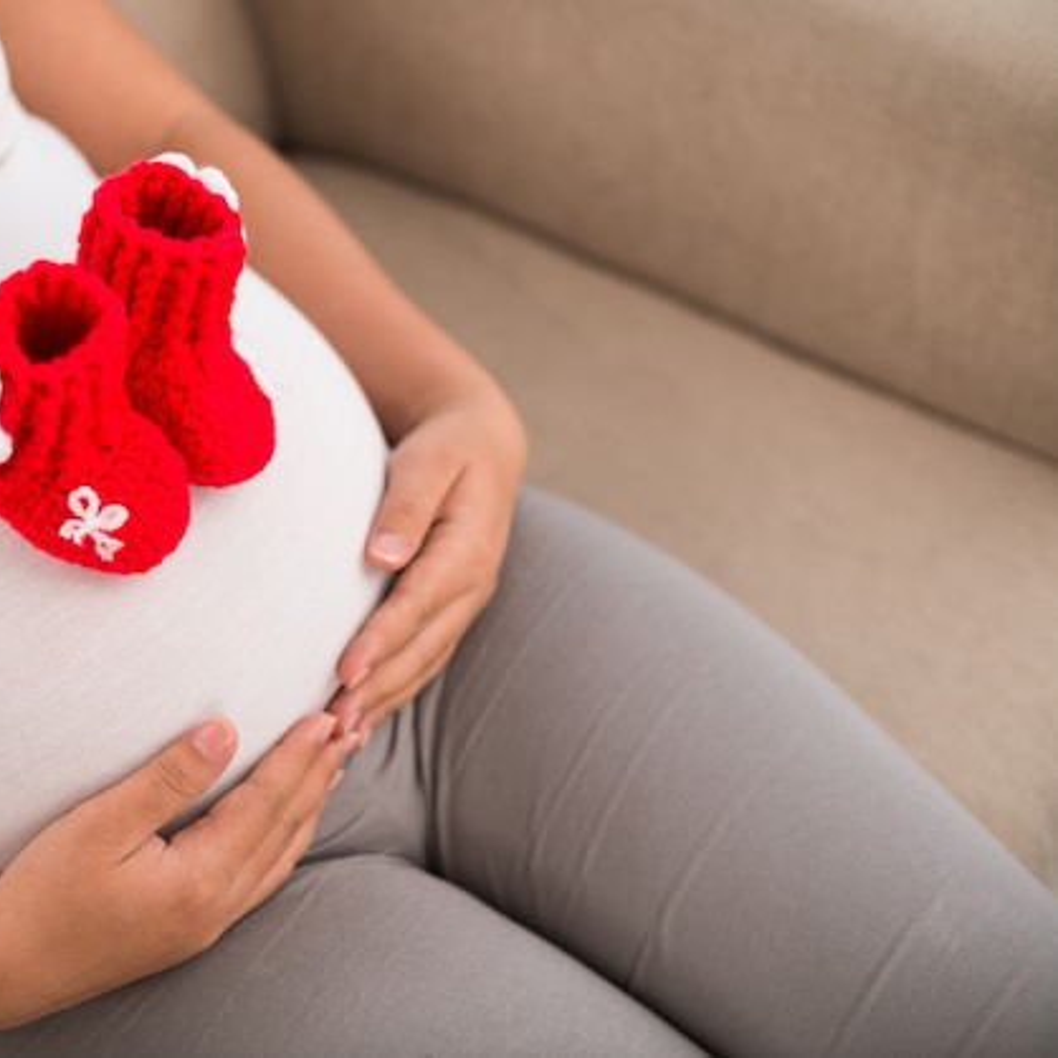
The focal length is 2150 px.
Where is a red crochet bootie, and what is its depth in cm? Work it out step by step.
Location: (183, 312)
Endpoints: (143, 163), (229, 484)
Size in pixels = √((229 - 143)² + (484 - 163)²) = 332 px
Real size ≈ 10.5 cm
Distance = focal length · real size / size in pixels = 2150 · 10.5 / 332 = 68.0 cm
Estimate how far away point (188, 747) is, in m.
0.692
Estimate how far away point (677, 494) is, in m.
0.932
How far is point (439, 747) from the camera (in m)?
0.799
